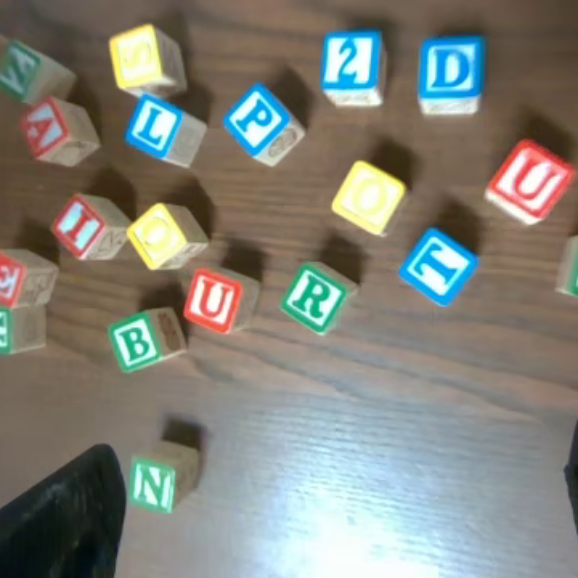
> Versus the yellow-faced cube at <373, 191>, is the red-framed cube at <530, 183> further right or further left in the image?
Right
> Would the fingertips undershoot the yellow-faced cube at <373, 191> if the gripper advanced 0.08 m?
Yes
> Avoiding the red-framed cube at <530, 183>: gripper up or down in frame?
Down
